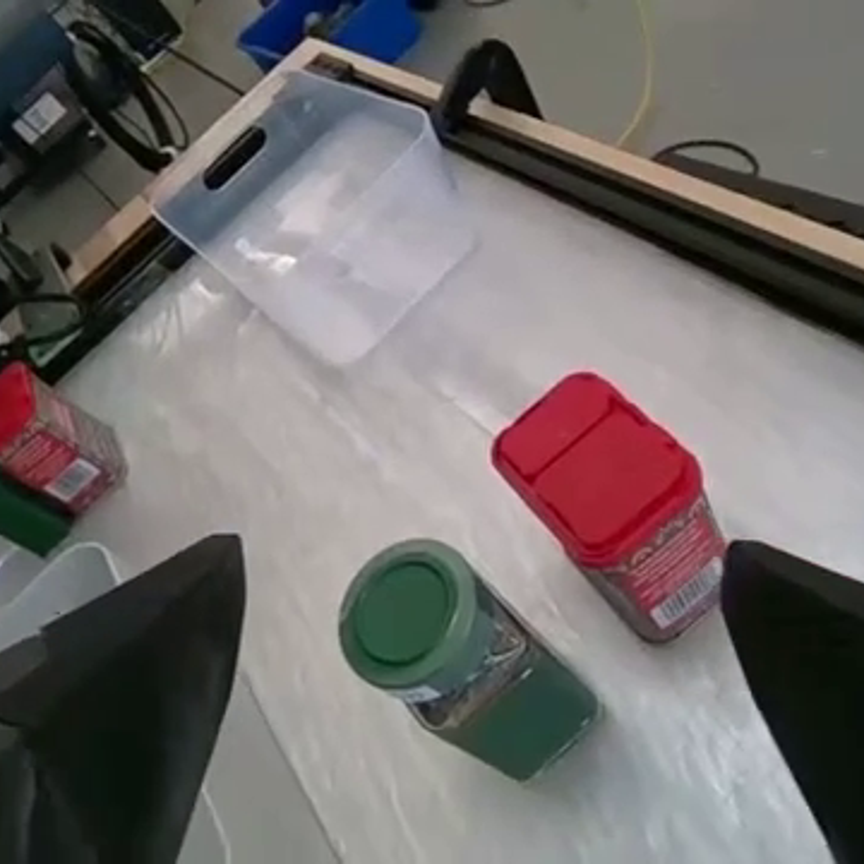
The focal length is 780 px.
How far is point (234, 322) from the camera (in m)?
0.564
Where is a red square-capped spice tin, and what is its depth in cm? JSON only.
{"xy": [610, 505], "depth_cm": 24.0}
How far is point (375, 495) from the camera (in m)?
0.405
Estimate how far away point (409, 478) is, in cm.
40.0
